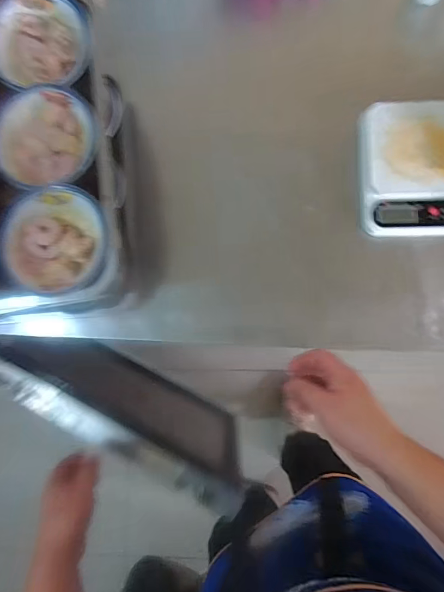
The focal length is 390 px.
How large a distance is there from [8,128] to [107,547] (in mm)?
1241

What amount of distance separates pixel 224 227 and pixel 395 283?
0.27 meters

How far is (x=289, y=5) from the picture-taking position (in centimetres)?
67.0

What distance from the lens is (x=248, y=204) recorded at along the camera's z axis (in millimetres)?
623

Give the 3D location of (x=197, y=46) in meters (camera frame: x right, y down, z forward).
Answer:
(-0.055, -0.557, 0.862)

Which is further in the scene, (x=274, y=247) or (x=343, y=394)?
(x=274, y=247)

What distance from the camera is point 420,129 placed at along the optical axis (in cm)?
57.8

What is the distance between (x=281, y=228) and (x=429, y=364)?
0.30 metres

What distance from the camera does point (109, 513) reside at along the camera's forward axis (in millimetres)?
1239

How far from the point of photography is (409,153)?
0.58 meters

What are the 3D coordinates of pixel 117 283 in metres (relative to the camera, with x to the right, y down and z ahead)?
(-0.154, -0.018, 0.571)

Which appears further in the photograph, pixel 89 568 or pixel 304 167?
pixel 89 568

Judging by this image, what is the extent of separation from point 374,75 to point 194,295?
0.45m

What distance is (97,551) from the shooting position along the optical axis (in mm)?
1194

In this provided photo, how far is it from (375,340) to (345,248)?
14.7 centimetres

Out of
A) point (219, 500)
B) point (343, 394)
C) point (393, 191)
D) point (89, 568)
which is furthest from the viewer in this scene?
point (89, 568)

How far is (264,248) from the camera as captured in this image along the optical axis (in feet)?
2.06

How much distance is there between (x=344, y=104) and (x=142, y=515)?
1.29 meters

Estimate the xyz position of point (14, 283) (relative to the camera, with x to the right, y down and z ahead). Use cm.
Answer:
(-23.2, -1.5, 42.8)

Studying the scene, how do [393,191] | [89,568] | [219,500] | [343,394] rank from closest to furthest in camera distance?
[343,394], [393,191], [219,500], [89,568]

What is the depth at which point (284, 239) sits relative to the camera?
624 mm

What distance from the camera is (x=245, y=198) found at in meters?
0.62

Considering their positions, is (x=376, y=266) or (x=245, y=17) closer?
(x=376, y=266)
